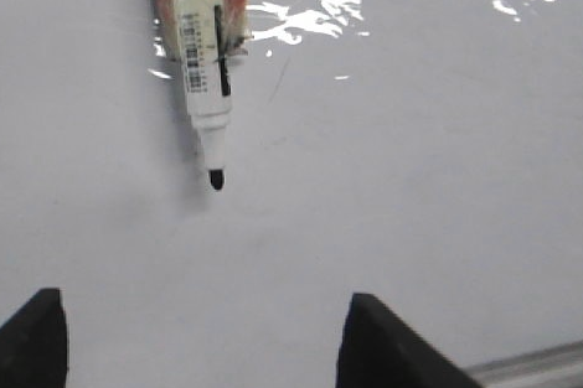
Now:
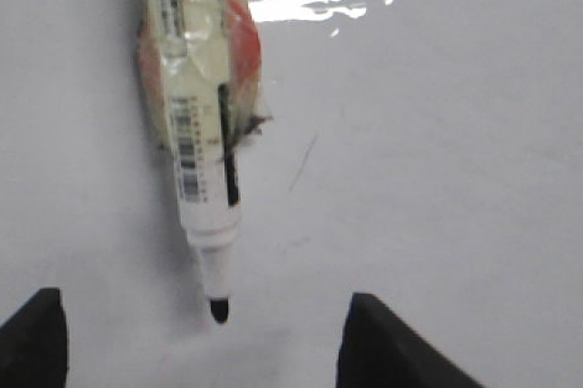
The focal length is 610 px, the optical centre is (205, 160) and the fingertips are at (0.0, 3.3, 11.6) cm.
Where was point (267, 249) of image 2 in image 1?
[252, 145]
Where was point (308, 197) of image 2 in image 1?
[283, 106]
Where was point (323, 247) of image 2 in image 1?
[297, 145]
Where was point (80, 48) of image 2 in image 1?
out of view
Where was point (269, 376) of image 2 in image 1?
[257, 247]
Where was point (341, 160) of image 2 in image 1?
[308, 78]
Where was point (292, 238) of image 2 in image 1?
[272, 138]
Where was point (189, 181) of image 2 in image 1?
[193, 77]
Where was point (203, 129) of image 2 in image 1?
[203, 37]
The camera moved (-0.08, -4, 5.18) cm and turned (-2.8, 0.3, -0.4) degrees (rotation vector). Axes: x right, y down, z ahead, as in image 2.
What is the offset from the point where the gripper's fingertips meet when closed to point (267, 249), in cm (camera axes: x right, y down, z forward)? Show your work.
Same point in image 1: (252, 145)
Lens distortion: small
Corrected for the turn = (252, 145) rotated by (2.8, -0.3, 0.4) degrees = (249, 115)
Disparity in y = 115 - 249 = -134 px
Pixels from centre = 115 - 160 = -45 px
Depth = (focal length · move down - pixels from centre · move ahead) / disparity = (610 · (-4) - (-45) · 5.18) / (-134) = (-2440 - (-233.1)) / (-134) = -2206.9 / (-134) = 16.5 cm
Right of the camera = (x - centre x) · depth / focal length = (267 - 205) · 16.5 / 610 = 1.7 cm
Down from the camera = (y - centre y) · depth / focal length = (249 - 160) · 16.5 / 610 = 2.4 cm
From the fingertips = (right, down, depth) - fingertips = (1.7, 2.4, 16.5) - (0.0, 3.3, 11.6) = (1.7, -0.9, 4.9) cm
Between the fingers? no
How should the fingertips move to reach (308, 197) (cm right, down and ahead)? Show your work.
Same point in image 1: (283, 106)
Lens distortion: small
Corrected for the turn = (283, 106) rotated by (2.8, -0.3, 0.4) degrees = (281, 76)
Disparity in y = 76 - 197 = -121 px
Pixels from centre = 76 - 160 = -84 px
Depth = (focal length · move down - pixels from centre · move ahead) / disparity = (610 · (-4) - (-84) · 5.18) / (-121) = (-2440 - (-435.12)) / (-121) = -2004.88 / (-121) = 16.6 cm
Right of the camera = (x - centre x) · depth / focal length = (308 - 205) · 16.6 / 610 = 2.8 cm
Down from the camera = (y - centre y) · depth / focal length = (197 - 160) · 16.6 / 610 = 1.0 cm
From the fingertips = (right, down, depth) - fingertips = (2.8, 1.0, 16.6) - (0.0, 3.3, 11.6) = (2.8, -2.3, 5.0) cm
Between the fingers? no
